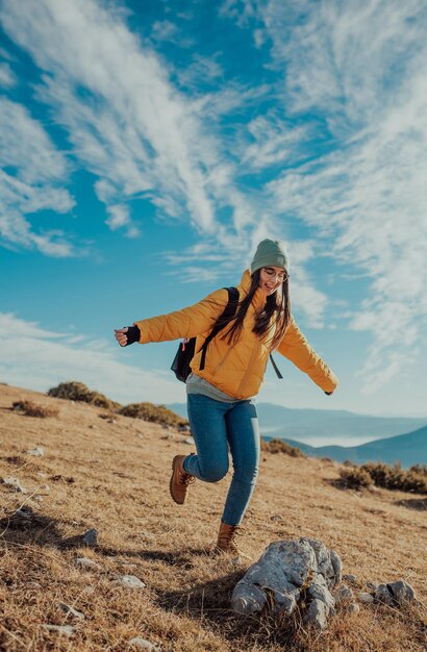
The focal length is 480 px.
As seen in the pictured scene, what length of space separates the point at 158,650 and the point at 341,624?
1.31 meters

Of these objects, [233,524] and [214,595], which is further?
[233,524]

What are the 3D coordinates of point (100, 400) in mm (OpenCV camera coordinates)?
(-4749, 3130, 20172)

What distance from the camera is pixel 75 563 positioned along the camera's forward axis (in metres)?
3.50

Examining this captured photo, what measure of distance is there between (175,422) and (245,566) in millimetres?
15593

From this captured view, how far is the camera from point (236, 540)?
515 centimetres

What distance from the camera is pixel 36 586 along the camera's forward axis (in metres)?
3.00

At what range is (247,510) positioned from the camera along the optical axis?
6.81 m

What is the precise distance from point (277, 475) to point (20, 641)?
9.83m

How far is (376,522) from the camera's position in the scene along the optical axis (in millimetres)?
7871

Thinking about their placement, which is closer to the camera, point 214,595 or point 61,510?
point 214,595

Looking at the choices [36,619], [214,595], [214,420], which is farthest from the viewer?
[214,420]

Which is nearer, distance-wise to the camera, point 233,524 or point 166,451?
point 233,524

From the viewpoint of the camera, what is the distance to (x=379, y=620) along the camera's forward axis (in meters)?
3.48

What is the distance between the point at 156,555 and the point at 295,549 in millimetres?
1280

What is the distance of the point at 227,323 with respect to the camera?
4.31 metres

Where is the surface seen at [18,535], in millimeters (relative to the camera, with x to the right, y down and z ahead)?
(-1567, 1684, 3852)

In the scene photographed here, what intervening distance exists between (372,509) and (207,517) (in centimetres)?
447

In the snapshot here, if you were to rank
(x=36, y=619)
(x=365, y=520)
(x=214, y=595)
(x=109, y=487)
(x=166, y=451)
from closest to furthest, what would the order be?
(x=36, y=619) → (x=214, y=595) → (x=109, y=487) → (x=365, y=520) → (x=166, y=451)

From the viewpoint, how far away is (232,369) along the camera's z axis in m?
4.27

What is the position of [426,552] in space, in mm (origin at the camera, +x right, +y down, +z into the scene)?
(2737, 2911, 6168)

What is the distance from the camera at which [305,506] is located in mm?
8031

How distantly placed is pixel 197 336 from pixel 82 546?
199cm
